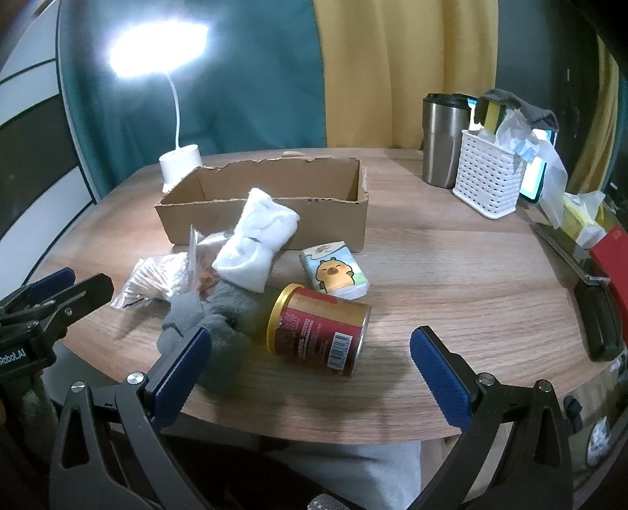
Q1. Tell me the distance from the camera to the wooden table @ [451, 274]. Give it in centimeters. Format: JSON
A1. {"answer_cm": 22.9}

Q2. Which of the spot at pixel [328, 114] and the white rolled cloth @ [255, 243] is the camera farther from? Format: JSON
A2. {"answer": "spot at pixel [328, 114]"}

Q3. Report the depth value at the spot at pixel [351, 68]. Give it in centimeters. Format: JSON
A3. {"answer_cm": 39.4}

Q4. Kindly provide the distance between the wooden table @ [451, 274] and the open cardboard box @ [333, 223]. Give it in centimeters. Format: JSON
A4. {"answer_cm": 13.9}

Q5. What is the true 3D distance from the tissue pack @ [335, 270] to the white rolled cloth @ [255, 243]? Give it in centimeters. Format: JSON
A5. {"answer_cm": 7.4}

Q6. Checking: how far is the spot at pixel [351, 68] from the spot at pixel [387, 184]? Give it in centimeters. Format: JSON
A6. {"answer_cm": 28.0}

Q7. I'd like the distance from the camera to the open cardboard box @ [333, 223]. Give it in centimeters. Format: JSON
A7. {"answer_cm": 24.2}

